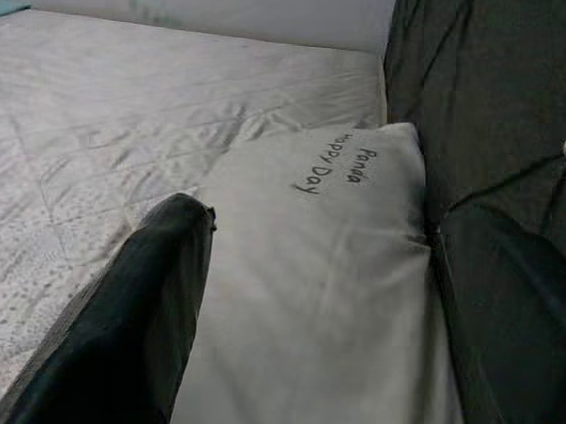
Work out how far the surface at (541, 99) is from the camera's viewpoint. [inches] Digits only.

9.6

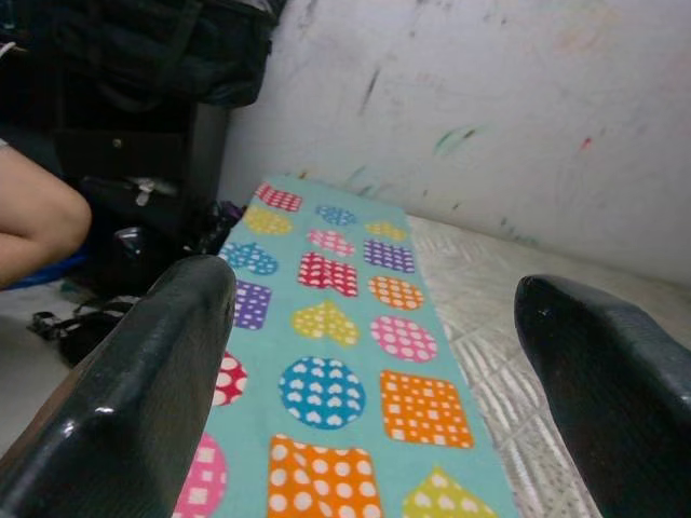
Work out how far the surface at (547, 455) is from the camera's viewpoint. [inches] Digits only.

25.4

